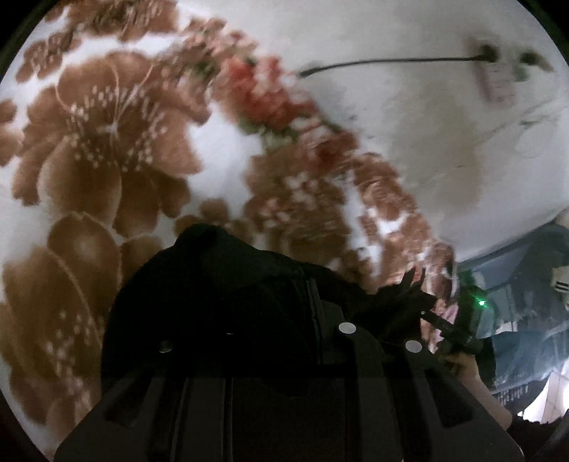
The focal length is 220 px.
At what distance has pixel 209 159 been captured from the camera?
195mm

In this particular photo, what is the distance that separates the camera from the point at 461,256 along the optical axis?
1.008m

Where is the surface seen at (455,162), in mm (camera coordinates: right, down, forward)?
(460, -200, 450)

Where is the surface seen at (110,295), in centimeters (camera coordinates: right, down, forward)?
(-12.3, 4.2, 10.9)

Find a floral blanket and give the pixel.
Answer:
(106,141)

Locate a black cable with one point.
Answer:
(373,61)

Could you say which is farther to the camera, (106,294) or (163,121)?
(163,121)

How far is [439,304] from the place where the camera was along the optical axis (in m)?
0.887

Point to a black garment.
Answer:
(221, 284)

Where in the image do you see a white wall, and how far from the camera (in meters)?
[426,141], 0.413 meters

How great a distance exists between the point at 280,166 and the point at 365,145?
0.876 ft

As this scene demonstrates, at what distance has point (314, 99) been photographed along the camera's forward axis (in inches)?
13.24

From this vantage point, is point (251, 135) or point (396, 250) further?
point (396, 250)

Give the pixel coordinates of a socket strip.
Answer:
(494, 74)

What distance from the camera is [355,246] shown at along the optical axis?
37.9 centimetres

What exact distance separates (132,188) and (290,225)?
0.597 feet

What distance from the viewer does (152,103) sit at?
15.1 cm

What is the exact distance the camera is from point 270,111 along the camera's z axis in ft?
0.842

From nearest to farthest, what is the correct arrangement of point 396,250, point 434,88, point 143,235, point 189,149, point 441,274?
point 143,235 < point 189,149 < point 434,88 < point 396,250 < point 441,274

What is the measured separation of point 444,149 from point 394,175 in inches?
6.37

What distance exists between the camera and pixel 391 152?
458mm

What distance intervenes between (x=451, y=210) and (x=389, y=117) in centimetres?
49.1
